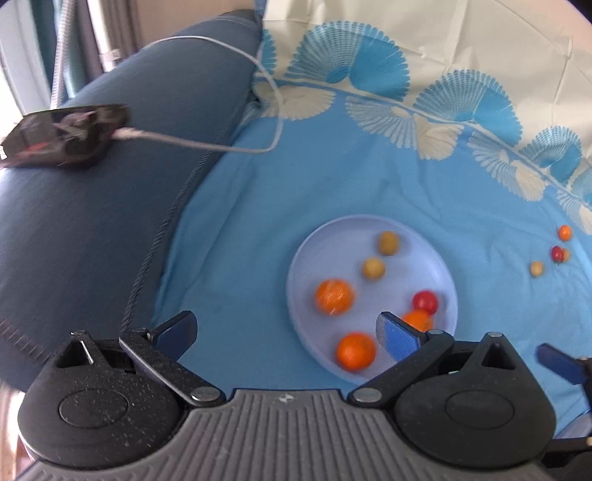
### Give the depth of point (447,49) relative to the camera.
about 15.0 inches

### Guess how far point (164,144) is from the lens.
about 9.6 inches

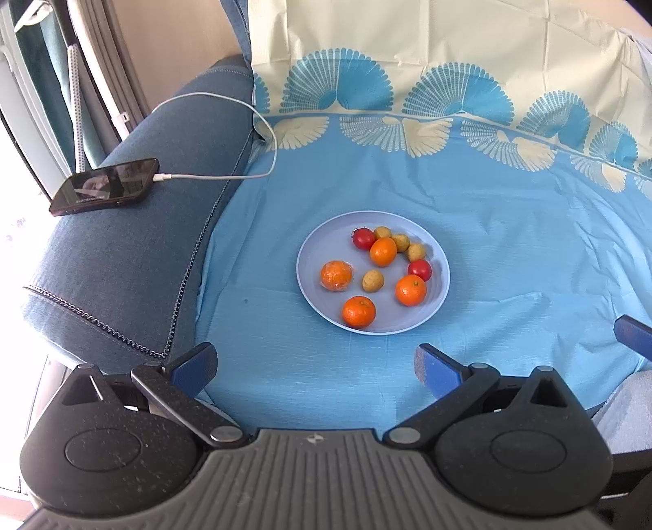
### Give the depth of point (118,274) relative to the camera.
about 10.2 inches

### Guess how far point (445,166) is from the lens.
about 20.6 inches

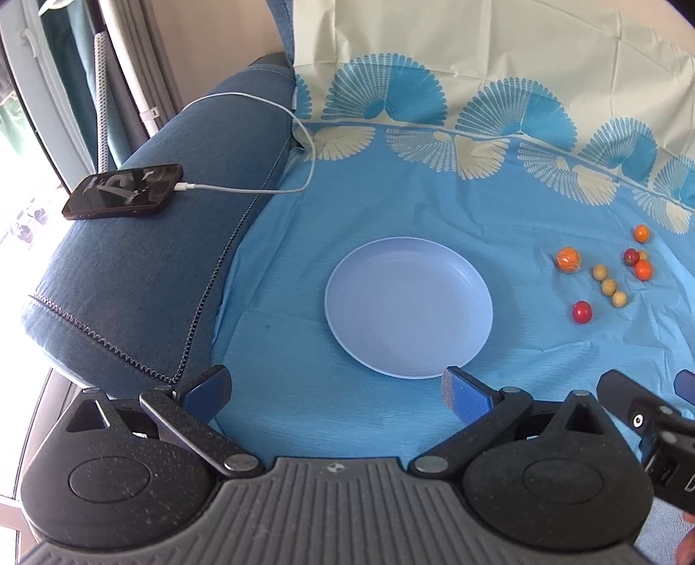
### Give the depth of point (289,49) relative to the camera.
about 21.5 inches

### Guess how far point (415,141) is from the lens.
about 23.2 inches

